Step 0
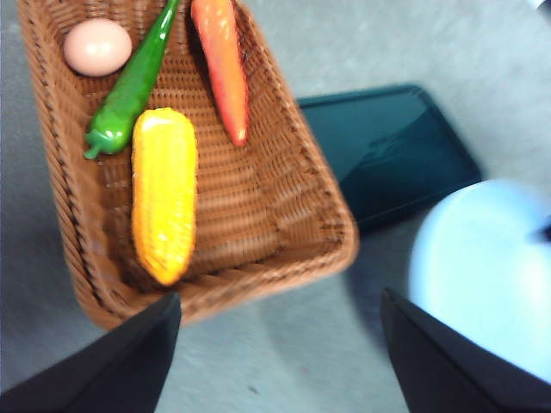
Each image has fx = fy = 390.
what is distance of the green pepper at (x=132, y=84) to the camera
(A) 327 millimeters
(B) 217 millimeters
(A) 327 millimeters
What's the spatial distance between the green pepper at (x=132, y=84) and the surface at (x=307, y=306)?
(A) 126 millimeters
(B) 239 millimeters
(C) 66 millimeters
(B) 239 millimeters
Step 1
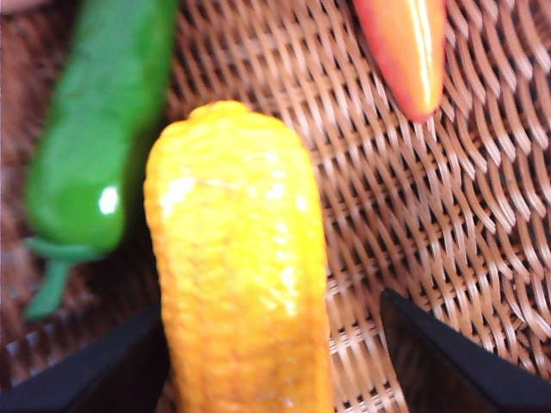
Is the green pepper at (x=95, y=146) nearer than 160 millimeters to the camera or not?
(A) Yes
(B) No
(A) Yes
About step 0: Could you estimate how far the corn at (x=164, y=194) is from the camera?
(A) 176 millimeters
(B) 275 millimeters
(B) 275 millimeters
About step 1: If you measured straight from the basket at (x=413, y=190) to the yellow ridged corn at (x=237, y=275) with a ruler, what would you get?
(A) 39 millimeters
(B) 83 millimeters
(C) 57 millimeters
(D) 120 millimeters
(B) 83 millimeters
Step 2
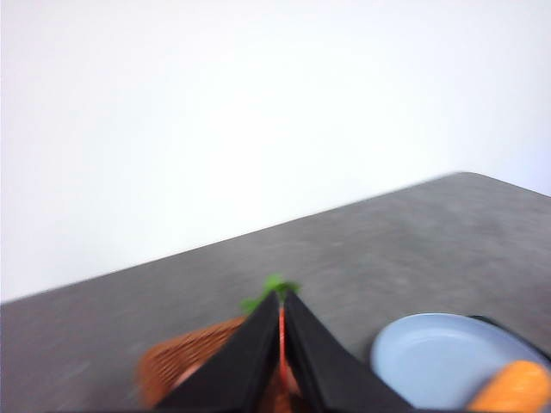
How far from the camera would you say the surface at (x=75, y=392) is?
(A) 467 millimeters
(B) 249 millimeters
(A) 467 millimeters
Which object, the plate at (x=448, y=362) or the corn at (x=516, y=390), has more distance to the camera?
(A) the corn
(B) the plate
(B) the plate
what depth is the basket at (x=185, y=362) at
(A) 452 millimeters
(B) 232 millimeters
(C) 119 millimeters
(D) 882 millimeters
(A) 452 millimeters
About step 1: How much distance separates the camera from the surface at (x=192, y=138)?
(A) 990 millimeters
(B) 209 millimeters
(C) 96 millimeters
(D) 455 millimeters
(C) 96 millimeters
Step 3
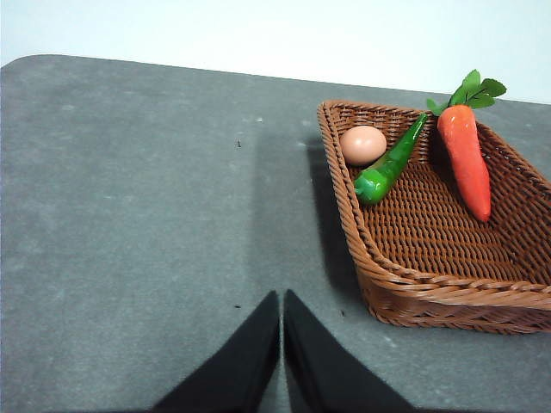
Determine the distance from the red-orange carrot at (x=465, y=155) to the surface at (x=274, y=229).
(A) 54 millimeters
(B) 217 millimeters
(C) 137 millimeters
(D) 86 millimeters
(B) 217 millimeters
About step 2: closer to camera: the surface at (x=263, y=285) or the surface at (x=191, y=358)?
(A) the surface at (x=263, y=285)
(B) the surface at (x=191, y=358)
(B) the surface at (x=191, y=358)
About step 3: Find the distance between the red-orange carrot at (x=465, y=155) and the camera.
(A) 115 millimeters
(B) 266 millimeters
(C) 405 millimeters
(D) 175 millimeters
(C) 405 millimeters
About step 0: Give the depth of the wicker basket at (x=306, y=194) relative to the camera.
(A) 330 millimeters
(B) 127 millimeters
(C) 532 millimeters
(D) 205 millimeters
(A) 330 millimeters
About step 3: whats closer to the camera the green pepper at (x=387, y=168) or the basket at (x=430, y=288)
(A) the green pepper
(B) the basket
(B) the basket
